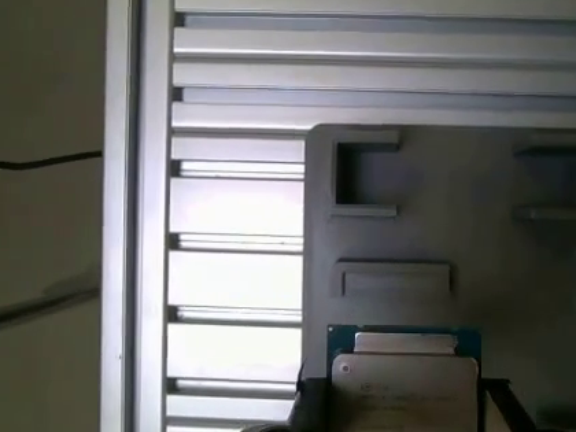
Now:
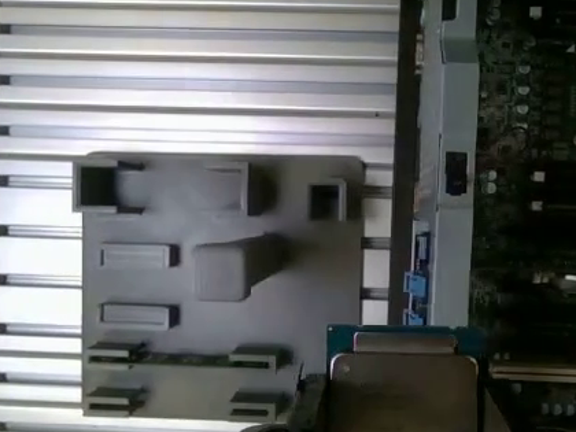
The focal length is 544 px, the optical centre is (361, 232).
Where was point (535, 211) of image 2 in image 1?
out of view
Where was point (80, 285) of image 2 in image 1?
[297, 322]
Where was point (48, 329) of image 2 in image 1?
[246, 387]
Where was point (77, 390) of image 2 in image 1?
out of view
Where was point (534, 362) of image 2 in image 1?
out of view
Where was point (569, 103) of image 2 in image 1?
out of view
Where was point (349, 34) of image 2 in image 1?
out of view
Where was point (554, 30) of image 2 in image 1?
out of view
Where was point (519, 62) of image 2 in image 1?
out of view
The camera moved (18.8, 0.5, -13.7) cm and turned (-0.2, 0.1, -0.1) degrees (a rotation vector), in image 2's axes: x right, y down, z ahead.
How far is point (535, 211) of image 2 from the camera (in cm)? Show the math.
Same point in image 1: out of view, so can't triangulate
Estimated depth ~ 39.2 cm
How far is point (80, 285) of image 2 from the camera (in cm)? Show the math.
Same point in image 1: (297, 322)
Lens distortion: small
With the camera's turn undone = (297, 322) rotated by (0.2, -0.1, 0.1) degrees = (296, 320)
Disparity in x = 296 - 80 = 216 px
Pixels from centre = 296 - 361 = -65 px
Depth = (focal length * move right - pixels from centre * move ahead) / disparity = (544 * 18.8 - (-65) * (-13.7)) / 216 = (10227.2 - 890.5) / 216 = 9336.7 / 216 = 43.2 cm
